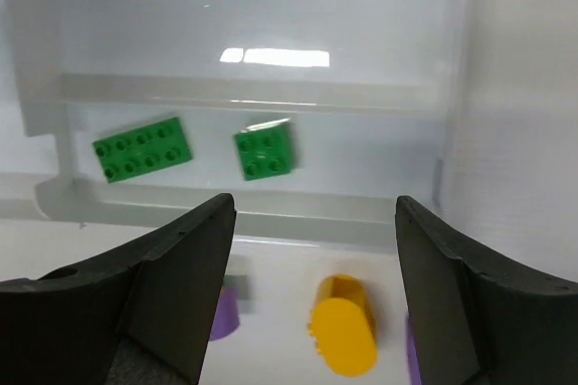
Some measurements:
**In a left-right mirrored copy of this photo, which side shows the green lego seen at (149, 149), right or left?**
right

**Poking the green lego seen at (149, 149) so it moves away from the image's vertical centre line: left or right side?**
right

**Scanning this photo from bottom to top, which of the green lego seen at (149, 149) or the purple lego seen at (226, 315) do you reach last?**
the green lego

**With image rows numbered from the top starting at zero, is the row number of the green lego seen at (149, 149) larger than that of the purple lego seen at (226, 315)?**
no

